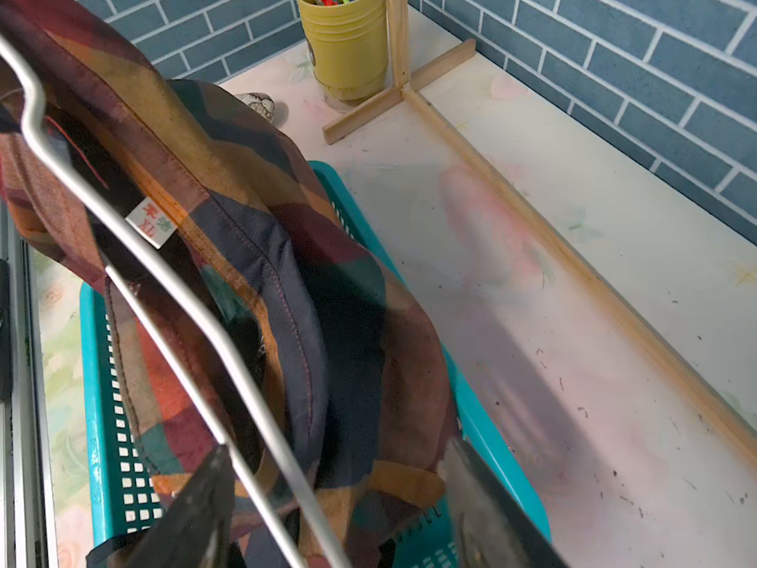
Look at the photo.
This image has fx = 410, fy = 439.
**Question:** How far am I from the teal basket at (123, 496), measured at the fingertips?
A) 27.6 cm
B) 14.6 cm
**Answer:** A) 27.6 cm

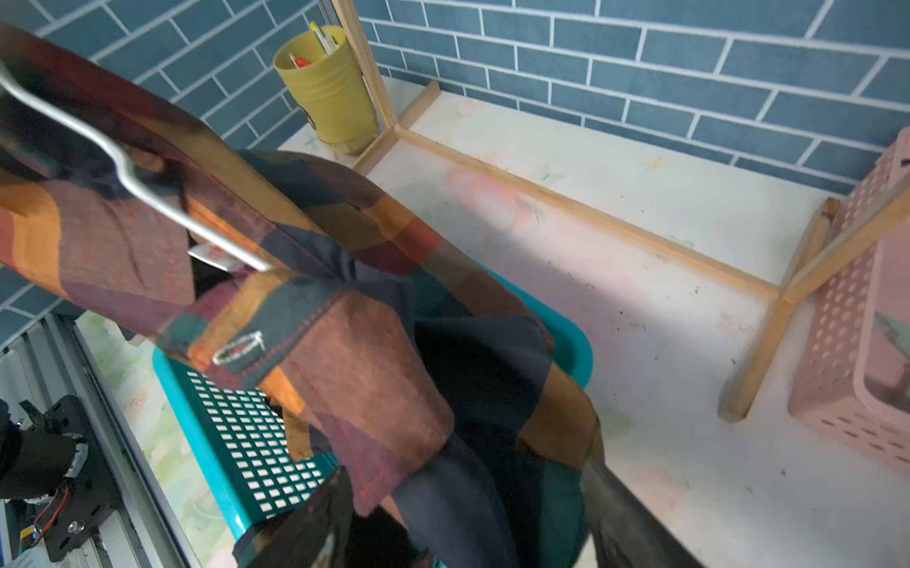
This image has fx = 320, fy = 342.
**Question:** How far am I from the teal basket at (232, 427), measured at the fingertips?
A) 6.5 cm
B) 17.7 cm
C) 10.7 cm
D) 29.1 cm
**Answer:** D) 29.1 cm

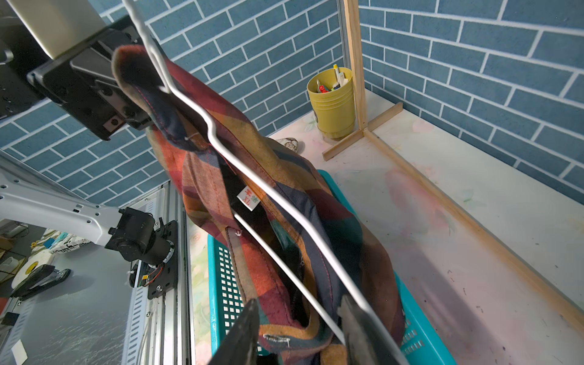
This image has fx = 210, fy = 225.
**Question:** How far am I from the teal basket at (424, 350), measured at the fingertips?
A) 9.5 cm
B) 23.1 cm
C) 14.8 cm
D) 6.1 cm
**Answer:** B) 23.1 cm

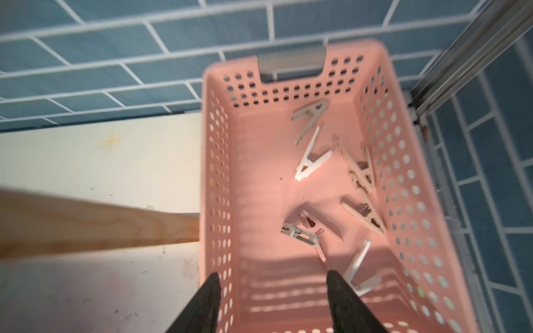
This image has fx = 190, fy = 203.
**Question:** How far am I from the white clothespin at (308, 167), measured at the fingertips?
A) 17.7 cm
B) 7.7 cm
C) 11.7 cm
D) 5.1 cm
**Answer:** A) 17.7 cm

